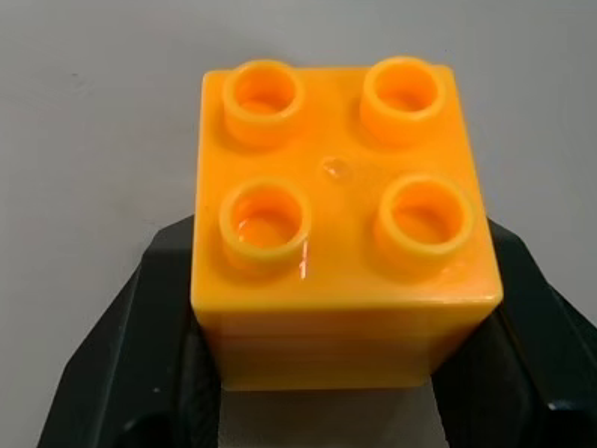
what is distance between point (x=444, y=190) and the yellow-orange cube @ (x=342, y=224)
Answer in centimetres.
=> 1.2cm
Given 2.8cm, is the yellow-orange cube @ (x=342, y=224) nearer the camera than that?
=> No
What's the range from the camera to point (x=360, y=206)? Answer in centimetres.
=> 7.0cm
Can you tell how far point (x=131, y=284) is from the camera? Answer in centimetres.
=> 7.4cm
